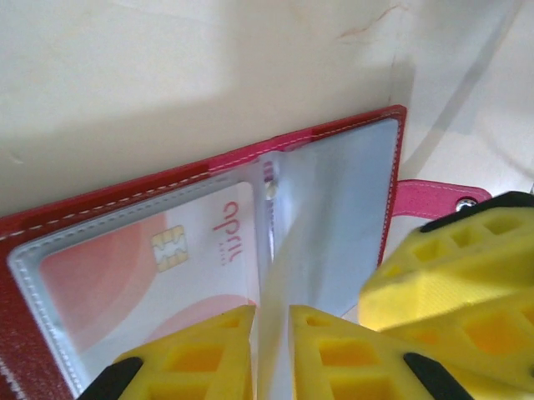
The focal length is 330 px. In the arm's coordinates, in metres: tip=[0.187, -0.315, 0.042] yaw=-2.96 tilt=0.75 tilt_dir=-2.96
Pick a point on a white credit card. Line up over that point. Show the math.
White credit card: at (151, 278)
Where the gripper would land: (232, 288)
Error right in the image ≈ -0.024 m
Error up in the image ≈ 0.017 m
Image right, in the arm's axes = (cos(yaw), sin(yaw)) = (cos(-2.96), sin(-2.96)) = (-0.984, -0.181)
Image up, in the arm's axes = (-sin(yaw), cos(yaw)) = (0.181, -0.984)
Move = error right × image right + error up × image up = -0.024 × (-0.984, -0.181) + 0.017 × (0.181, -0.984) = (0.027, -0.012) m
Goal = tip + move = (0.187, -0.315) + (0.027, -0.012) = (0.214, -0.327) m
Distance to move = √(0.027² + (-0.012)²) = 0.030 m
Lined up before moving (within 0.02 m)? 0.030 ≥ 0.02, so no
